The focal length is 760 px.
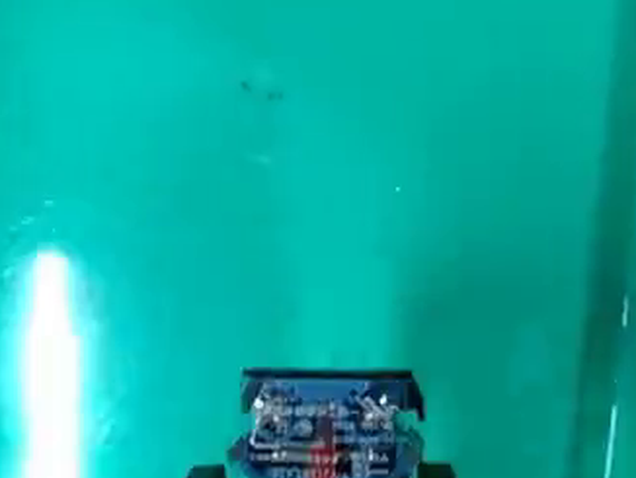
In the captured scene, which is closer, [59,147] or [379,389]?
[379,389]

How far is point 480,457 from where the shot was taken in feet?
0.693

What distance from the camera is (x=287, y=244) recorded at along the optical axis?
217 millimetres

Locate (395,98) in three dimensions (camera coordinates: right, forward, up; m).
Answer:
(0.022, 0.210, 0.039)

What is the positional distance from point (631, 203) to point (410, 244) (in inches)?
2.40

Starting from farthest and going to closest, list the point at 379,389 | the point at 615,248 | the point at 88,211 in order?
the point at 88,211 → the point at 615,248 → the point at 379,389

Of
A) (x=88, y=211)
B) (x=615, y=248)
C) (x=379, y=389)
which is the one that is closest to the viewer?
(x=379, y=389)

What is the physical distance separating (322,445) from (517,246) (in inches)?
3.61

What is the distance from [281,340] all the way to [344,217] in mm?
40

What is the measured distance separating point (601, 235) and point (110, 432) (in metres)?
0.153

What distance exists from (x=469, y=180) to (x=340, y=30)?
0.055 meters

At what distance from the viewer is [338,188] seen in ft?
0.701

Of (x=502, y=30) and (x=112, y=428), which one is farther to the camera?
(x=112, y=428)

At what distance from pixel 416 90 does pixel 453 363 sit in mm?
77

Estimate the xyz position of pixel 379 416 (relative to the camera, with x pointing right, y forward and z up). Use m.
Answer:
(0.012, 0.143, -0.034)

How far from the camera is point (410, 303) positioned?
8.35 inches

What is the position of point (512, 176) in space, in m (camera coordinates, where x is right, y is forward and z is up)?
(0.054, 0.206, 0.017)

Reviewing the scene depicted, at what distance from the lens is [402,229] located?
0.211 metres

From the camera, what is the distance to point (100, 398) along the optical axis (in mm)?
228

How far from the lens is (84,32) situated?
0.223 metres

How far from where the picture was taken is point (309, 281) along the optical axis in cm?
21.6

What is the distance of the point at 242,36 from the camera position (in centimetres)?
21.5
